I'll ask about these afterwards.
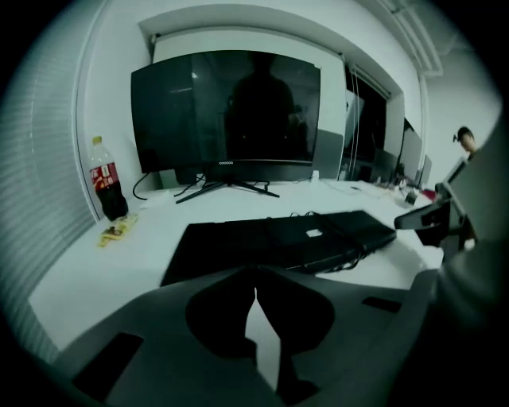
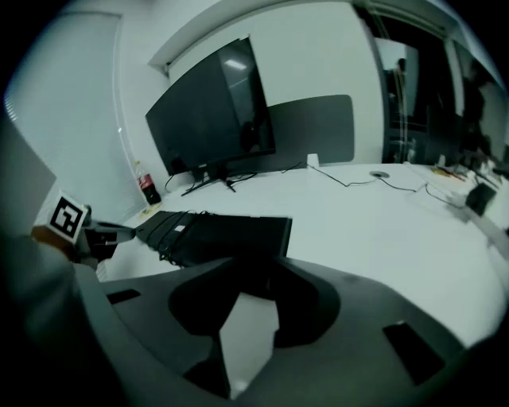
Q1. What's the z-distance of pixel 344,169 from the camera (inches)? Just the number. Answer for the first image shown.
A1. 35

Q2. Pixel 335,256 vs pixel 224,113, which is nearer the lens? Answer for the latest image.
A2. pixel 335,256

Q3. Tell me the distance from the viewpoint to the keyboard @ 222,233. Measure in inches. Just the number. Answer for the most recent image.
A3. 7

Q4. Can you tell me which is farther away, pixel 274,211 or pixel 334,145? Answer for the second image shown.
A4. pixel 334,145

